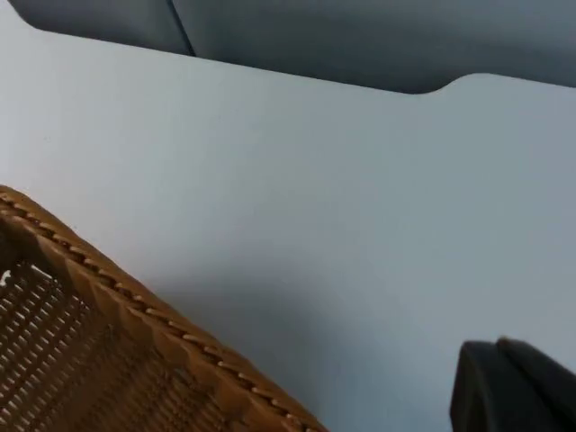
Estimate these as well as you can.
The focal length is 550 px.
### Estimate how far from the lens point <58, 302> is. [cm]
41.6 cm

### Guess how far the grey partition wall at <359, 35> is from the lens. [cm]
48.5 cm

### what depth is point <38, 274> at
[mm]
409 mm

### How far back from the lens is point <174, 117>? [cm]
46.2 cm

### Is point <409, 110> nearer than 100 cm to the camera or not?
yes

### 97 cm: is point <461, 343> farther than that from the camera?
no

